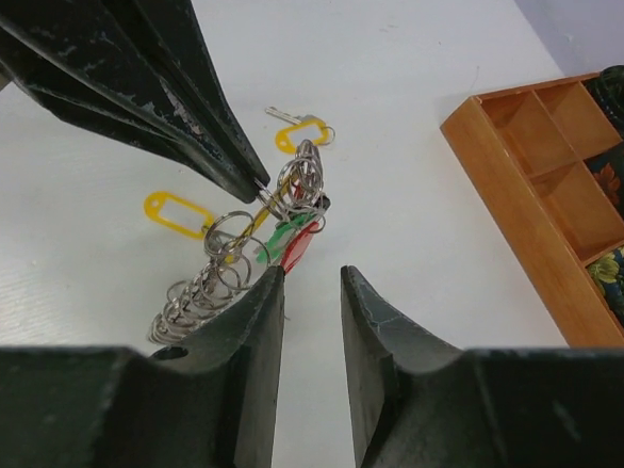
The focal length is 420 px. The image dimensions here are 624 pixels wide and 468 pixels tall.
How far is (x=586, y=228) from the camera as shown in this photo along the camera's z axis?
0.391m

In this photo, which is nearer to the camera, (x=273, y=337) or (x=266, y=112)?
(x=273, y=337)

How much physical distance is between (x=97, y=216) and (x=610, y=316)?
1.234ft

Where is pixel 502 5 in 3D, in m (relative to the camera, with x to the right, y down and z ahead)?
(0.252, -0.302, 0.537)

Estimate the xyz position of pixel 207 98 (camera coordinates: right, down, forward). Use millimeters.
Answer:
(-31, -40, 123)

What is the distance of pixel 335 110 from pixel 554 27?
382 millimetres

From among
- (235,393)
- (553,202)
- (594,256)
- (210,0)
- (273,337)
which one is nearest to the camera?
(235,393)

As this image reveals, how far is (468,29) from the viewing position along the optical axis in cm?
48.8

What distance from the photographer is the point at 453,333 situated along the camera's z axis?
0.319 m

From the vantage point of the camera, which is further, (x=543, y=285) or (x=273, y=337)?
(x=543, y=285)

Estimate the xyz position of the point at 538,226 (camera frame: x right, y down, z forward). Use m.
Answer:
(0.188, -0.006, 0.341)

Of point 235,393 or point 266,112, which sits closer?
point 235,393

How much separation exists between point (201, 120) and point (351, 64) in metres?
0.310

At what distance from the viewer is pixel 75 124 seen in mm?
147

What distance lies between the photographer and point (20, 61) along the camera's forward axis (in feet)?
0.370

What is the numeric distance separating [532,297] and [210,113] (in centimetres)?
33.6

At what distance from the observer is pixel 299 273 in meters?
0.297

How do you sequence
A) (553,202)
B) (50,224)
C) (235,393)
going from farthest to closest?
1. (553,202)
2. (50,224)
3. (235,393)

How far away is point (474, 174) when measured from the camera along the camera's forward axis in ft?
1.255

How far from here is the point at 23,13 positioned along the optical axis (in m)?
0.079

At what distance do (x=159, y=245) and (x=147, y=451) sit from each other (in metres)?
0.250

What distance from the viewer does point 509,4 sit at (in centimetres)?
54.4

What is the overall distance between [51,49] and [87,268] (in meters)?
0.194
